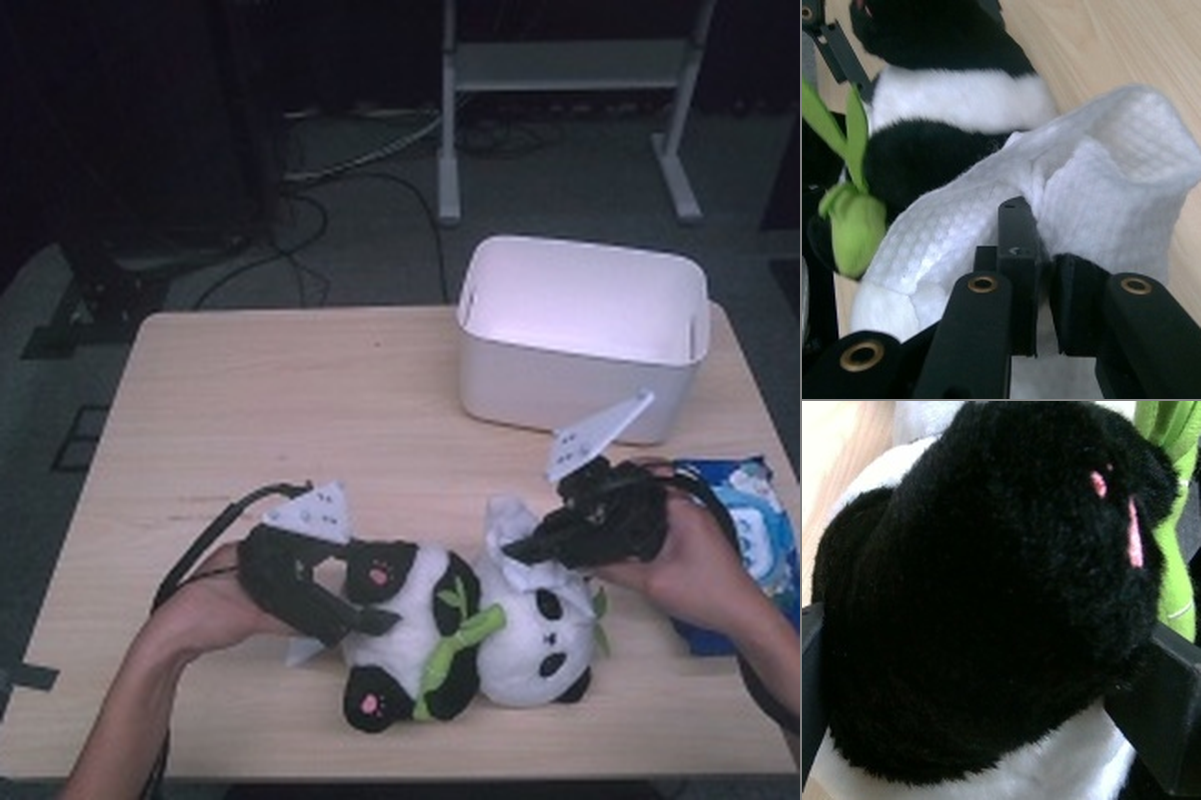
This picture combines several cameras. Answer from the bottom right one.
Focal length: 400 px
Work out how far the spot at pixel (x=854, y=423) is from the camera's viewpoint.
A. 2.5in
B. 10.7in
C. 5.2in
Answer:
B
Looking at this photo, is the spot at pixel (x=898, y=694) farther from the camera than the spot at pixel (x=865, y=423)?
A. No
B. Yes
Answer:
A
Which is closer: the spot at pixel (x=1101, y=706), the spot at pixel (x=948, y=714)?
A. the spot at pixel (x=948, y=714)
B. the spot at pixel (x=1101, y=706)
Answer:
A
Estimate the distance from the camera to the spot at pixel (x=873, y=747).
A. 1.8in
B. 0.9in
C. 3.3in
D. 0.5in
Answer:
C
Distance of the spot at pixel (x=1183, y=536) from the lens?
A. 51.3in
B. 26.6in
Answer:
A
Give an estimate of the distance between the spot at pixel (x=873, y=747) and the spot at pixel (x=854, y=423).
A. 21.7in
B. 10.2in
C. 4.8in
Answer:
B
